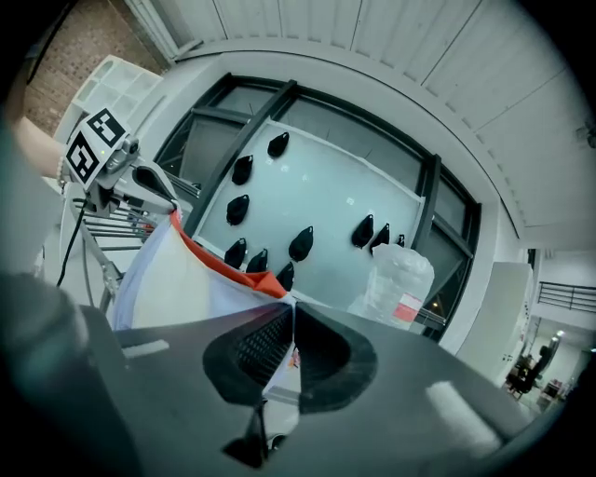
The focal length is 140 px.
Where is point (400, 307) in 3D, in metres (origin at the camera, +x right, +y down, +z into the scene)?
(0.403, 0.282, 0.421)

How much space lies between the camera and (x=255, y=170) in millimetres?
1076

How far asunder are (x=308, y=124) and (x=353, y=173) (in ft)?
2.155

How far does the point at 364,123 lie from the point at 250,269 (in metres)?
1.693

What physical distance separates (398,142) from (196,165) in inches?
82.72

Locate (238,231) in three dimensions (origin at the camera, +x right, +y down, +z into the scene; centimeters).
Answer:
(-41.8, -1.0, 105.1)

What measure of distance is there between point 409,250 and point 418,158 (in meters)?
1.305

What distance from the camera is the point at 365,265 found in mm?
1004

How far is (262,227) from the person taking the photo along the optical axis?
3.432 ft

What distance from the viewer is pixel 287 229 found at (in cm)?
103.8

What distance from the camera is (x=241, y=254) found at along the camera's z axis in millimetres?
997

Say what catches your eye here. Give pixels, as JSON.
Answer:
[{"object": "cloth", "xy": [178, 280]}]

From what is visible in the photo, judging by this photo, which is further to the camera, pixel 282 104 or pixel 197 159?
pixel 197 159

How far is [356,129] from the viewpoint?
1.135 meters

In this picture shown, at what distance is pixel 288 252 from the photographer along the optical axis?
1028 millimetres

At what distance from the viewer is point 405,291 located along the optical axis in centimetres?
43.4

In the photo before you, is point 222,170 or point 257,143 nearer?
point 222,170
